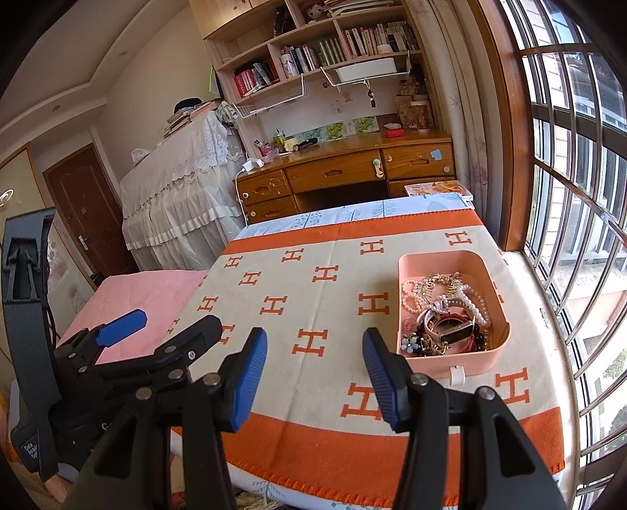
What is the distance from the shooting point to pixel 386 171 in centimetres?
101.2

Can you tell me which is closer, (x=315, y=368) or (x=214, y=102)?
(x=315, y=368)

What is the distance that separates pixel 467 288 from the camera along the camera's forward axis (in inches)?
11.15

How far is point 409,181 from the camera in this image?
1003mm

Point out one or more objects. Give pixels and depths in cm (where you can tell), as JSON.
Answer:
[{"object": "pink rectangular box", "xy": [408, 270], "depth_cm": 35.1}, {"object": "barred window", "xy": [580, 196]}]

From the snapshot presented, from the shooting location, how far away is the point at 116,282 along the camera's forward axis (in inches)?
49.66

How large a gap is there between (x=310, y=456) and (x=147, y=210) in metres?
2.056

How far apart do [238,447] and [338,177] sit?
112.9 cm

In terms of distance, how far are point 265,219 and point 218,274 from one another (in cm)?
88.8

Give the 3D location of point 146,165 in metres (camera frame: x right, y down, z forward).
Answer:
(-1.436, -0.896, 1.531)

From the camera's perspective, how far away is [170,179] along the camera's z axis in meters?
1.408

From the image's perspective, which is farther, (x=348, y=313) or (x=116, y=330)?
(x=348, y=313)

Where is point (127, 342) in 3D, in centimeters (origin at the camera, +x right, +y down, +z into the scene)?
(-72.6, 27.9, 68.7)

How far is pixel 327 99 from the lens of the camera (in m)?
1.283

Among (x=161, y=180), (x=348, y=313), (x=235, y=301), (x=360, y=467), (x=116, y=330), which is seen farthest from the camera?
(x=161, y=180)

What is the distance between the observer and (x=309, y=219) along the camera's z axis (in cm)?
65.6

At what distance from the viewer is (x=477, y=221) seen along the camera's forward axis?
41.3 cm

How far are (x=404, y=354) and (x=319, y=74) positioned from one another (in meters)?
1.427
